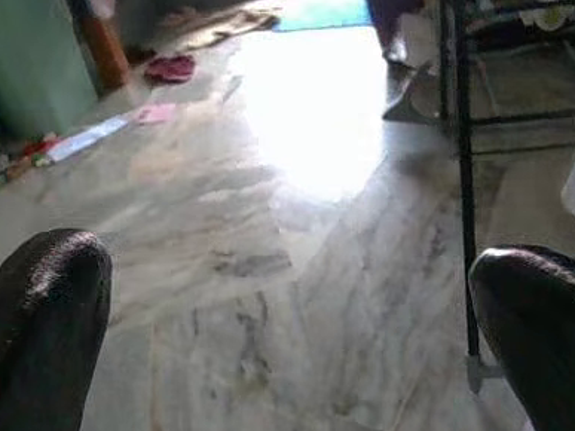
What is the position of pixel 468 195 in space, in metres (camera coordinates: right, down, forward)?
(0.269, -0.029, 0.908)

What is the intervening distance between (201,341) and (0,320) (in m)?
1.162

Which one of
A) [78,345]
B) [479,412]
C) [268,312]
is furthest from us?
[268,312]

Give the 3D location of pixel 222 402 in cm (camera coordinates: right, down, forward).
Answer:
(-11.7, 33.4, 107.0)

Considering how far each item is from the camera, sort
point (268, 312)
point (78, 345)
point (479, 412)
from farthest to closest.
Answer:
1. point (268, 312)
2. point (479, 412)
3. point (78, 345)

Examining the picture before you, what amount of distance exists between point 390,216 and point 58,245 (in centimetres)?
133.8

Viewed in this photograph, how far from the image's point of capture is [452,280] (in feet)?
3.956

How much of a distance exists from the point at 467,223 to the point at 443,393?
0.976ft

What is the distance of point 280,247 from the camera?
1.383 meters

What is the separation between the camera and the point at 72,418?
0.269 ft

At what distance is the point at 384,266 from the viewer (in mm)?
1272

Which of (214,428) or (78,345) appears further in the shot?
(214,428)

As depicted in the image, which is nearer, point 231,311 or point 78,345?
point 78,345

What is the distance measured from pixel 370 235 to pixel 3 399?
1.314m

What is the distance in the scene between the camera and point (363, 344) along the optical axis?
112.1 centimetres

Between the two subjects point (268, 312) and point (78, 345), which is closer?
point (78, 345)

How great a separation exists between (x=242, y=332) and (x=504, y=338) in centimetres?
112.9

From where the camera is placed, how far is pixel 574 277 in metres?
0.082

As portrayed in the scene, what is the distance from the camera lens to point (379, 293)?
121.3 centimetres

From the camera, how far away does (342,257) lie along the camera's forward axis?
51.86 inches

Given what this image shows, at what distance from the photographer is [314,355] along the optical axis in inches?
44.04

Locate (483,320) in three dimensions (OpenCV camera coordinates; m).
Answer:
(0.033, 0.018, 0.104)
